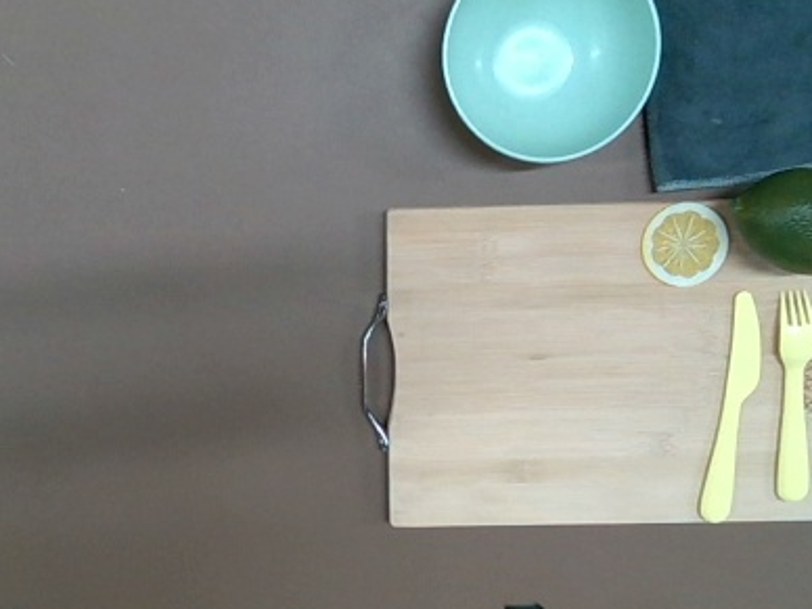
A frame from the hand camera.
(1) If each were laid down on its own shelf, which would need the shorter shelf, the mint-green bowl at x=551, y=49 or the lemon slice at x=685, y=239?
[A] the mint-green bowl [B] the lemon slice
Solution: [B]
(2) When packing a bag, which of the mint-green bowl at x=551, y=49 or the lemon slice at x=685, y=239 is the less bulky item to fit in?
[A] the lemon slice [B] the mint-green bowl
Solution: [A]
